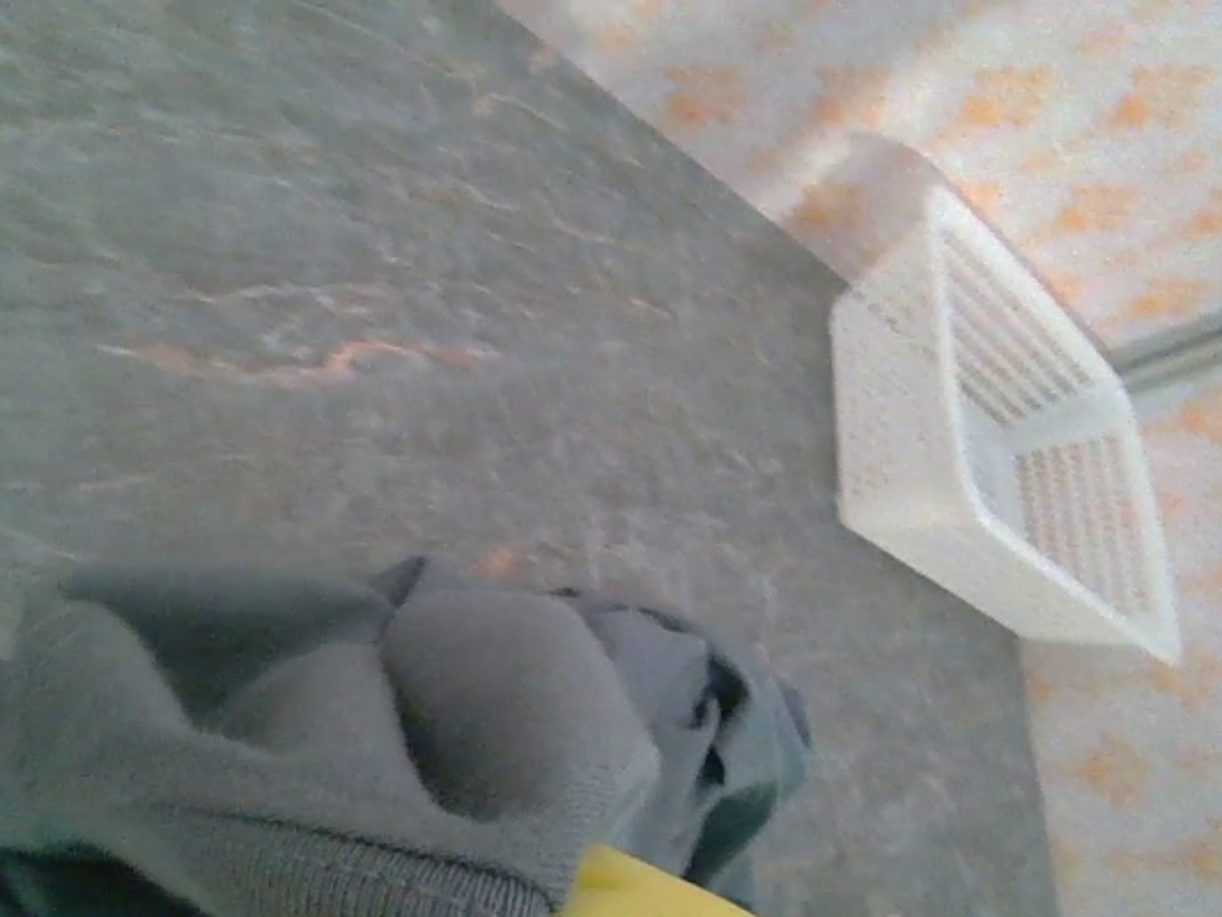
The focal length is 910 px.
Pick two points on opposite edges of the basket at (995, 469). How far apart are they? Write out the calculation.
Actual size ≈ 37.5 cm
Edges: (842, 297), (1178, 650)
Apparent size = √((1178 − 842)² + (650 − 297)²) = 487 px
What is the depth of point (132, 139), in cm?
35.1
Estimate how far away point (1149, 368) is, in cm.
77.2
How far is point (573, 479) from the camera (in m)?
0.460
